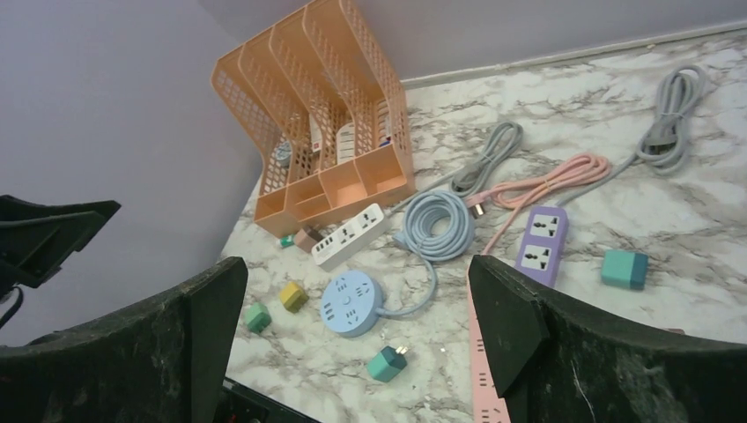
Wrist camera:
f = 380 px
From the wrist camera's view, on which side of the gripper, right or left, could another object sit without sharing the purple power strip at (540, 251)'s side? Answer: Left.
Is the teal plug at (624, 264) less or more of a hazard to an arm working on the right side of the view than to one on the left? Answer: More.
